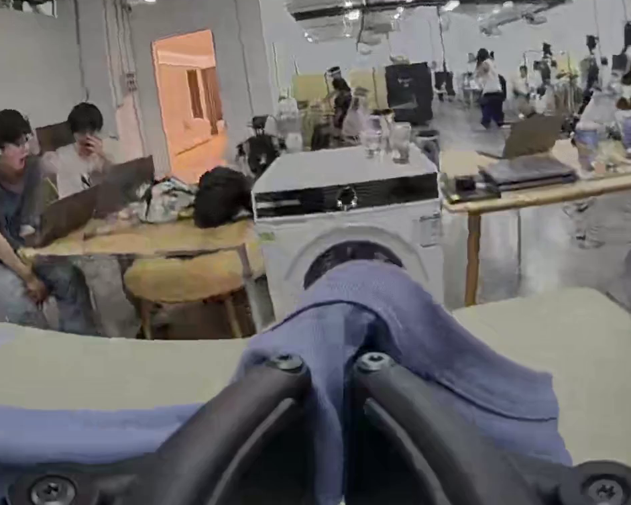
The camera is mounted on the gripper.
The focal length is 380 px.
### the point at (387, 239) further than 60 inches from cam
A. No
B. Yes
A.

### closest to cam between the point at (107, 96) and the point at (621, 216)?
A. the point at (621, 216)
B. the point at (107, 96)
A.

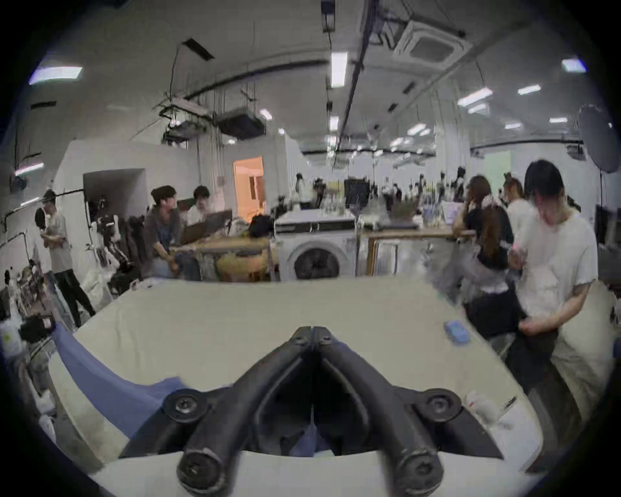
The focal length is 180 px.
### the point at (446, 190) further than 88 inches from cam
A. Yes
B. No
A.

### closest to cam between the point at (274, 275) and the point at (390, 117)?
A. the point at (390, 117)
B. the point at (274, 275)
B.

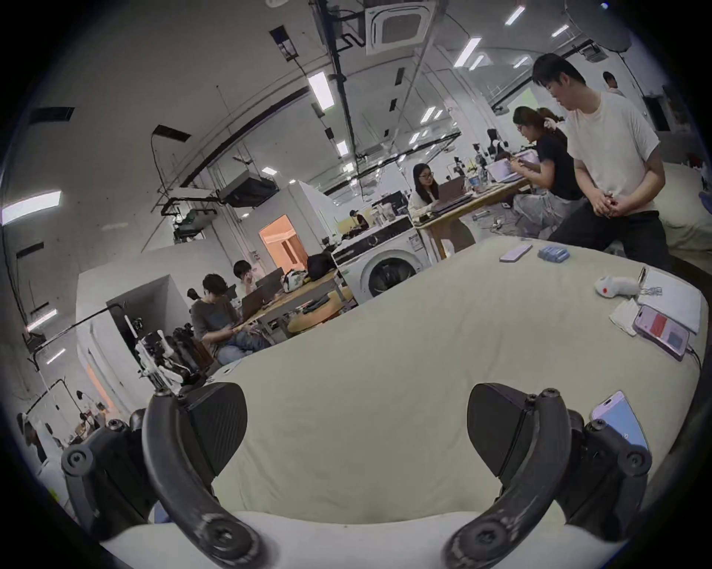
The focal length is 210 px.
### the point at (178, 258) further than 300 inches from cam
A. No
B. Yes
A.

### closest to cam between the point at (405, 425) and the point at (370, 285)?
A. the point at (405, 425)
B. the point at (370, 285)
A.

